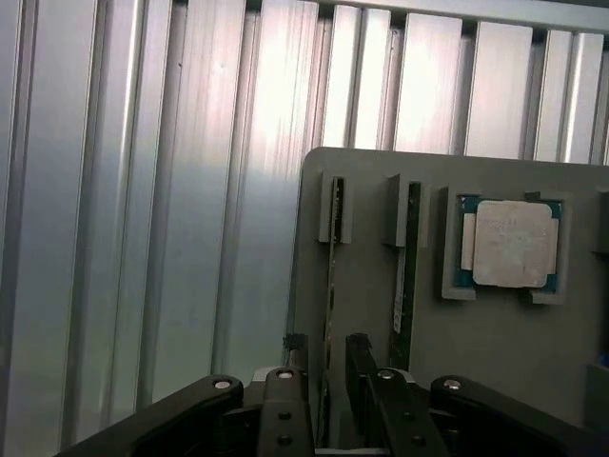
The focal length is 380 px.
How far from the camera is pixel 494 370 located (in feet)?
0.656

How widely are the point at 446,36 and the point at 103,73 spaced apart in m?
0.191

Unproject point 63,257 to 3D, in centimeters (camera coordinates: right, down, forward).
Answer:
(-13.2, 1.3, 20.3)

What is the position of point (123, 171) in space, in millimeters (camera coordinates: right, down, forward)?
(-99, -34, 205)

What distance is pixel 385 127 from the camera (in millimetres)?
206

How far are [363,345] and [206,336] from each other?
0.100 m

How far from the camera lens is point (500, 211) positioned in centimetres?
18.6

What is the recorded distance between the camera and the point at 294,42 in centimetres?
20.5

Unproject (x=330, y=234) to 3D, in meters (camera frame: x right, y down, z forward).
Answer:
(0.013, 0.001, 0.178)

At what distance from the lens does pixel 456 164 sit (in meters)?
0.199

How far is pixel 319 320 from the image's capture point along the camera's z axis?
0.653ft

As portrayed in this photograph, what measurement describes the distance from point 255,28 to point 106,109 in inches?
3.70

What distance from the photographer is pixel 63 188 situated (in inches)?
8.00

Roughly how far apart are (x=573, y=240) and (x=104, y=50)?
276 millimetres

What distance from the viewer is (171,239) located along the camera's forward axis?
20.5 cm

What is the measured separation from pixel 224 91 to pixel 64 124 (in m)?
0.089

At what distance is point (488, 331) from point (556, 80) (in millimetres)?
145

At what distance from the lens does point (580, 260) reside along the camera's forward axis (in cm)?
20.0
